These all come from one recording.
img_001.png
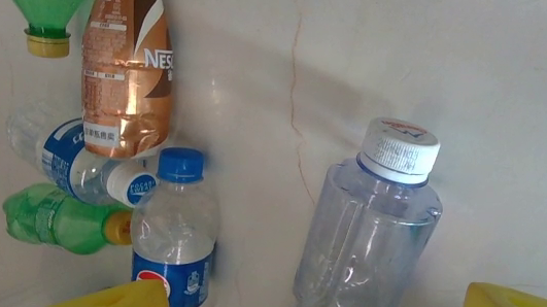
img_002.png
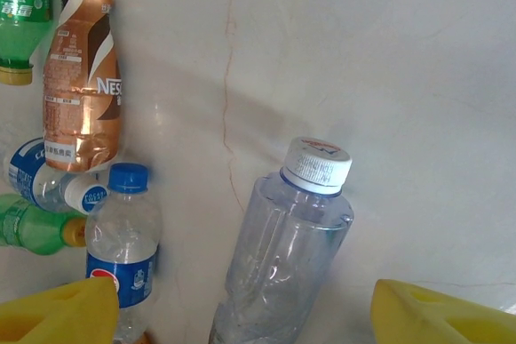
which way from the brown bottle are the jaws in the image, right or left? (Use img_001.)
Right
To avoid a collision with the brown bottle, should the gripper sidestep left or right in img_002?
Right
